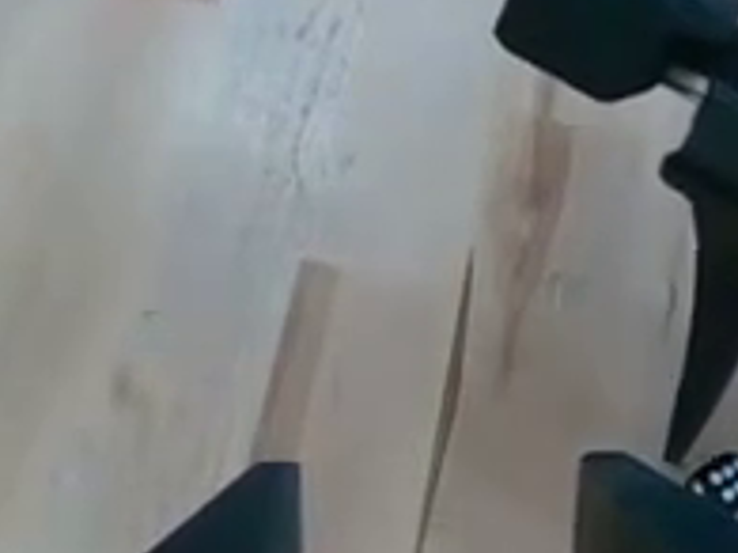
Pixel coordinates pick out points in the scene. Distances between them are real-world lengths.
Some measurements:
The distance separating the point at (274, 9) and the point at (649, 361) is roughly 152 millimetres.
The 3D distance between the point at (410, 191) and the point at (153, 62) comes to 84 millimetres.
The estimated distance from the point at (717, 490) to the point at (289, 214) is 131 millimetres.
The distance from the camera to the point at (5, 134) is 338 millimetres.
